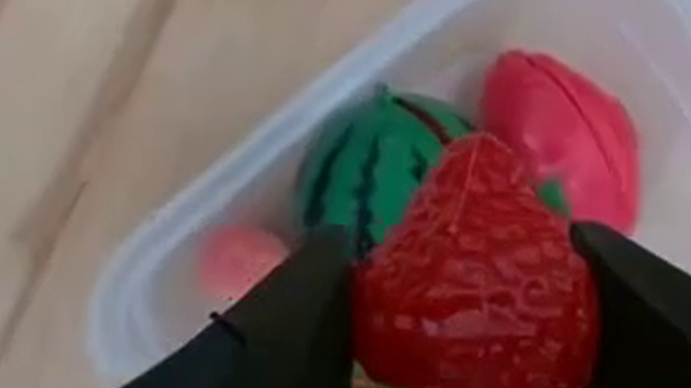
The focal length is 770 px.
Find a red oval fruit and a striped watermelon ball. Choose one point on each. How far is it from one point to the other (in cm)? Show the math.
Red oval fruit: pixel (571, 126), depth ~ 23.2 cm
Striped watermelon ball: pixel (365, 159), depth ~ 21.2 cm
Offset in the image plane ~ 6.2 cm
Depth offset = 23.2 - 21.2 = 2.0 cm
Straight-line distance = sqrt(offset in the image plane**2 + depth offset**2) = sqrt(6.2**2 + 2.0**2) = 6.5 cm
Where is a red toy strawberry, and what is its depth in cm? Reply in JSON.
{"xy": [476, 296], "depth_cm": 8.6}
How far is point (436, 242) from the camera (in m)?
0.091
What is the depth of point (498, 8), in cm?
28.0
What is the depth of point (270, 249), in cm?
23.1
